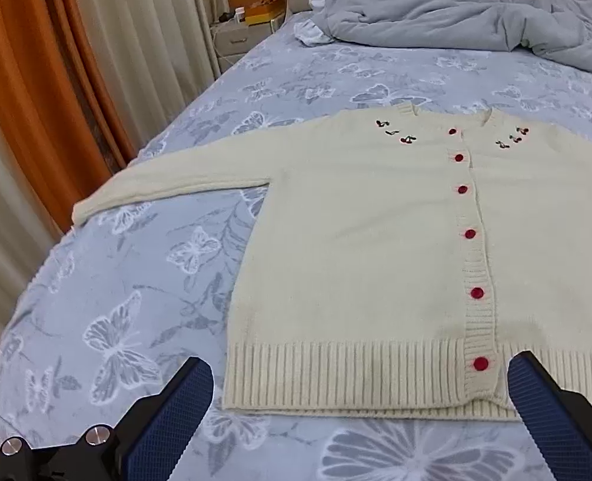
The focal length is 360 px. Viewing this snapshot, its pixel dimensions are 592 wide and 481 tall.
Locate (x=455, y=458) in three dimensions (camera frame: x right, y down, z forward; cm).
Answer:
(11.7, 17.1, 22.4)

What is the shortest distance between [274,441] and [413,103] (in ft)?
2.025

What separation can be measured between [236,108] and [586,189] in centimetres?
68.7

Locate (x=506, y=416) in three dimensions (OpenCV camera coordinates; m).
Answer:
(0.167, 0.146, 0.235)

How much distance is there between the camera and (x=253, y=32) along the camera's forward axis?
5.740 ft

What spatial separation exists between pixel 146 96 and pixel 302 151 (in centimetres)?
121.5

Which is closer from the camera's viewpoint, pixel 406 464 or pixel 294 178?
pixel 406 464

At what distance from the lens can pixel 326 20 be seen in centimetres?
101.4

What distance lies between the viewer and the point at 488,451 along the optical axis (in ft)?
0.722

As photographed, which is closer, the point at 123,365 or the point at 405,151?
the point at 123,365

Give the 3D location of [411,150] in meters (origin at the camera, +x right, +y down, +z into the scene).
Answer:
(0.173, -0.139, 0.523)

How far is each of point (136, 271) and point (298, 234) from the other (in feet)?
0.713

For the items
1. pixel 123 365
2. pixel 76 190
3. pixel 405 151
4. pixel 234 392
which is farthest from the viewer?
pixel 76 190

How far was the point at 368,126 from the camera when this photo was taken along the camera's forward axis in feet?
1.941

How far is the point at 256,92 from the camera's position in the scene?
806 millimetres

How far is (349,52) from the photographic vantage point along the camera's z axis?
3.120ft

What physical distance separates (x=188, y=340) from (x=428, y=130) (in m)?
0.483

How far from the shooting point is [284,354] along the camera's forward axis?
323mm

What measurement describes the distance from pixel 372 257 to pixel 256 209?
0.573ft

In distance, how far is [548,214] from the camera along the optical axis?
1.255 ft

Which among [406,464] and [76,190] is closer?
[406,464]

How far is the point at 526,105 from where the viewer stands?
0.602 m

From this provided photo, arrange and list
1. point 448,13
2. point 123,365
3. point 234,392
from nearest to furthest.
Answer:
point 234,392, point 123,365, point 448,13
